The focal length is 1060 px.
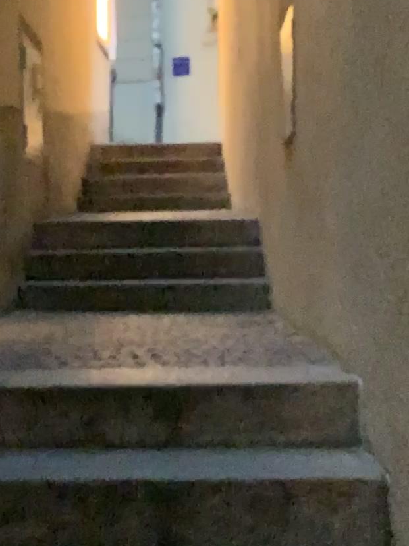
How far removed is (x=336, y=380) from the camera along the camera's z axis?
284 centimetres

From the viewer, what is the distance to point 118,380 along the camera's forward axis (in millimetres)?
2868

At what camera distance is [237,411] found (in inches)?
110

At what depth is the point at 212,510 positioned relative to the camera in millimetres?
2499

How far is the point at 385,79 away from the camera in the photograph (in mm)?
2409

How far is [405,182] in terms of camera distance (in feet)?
7.34

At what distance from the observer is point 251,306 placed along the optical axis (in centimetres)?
496
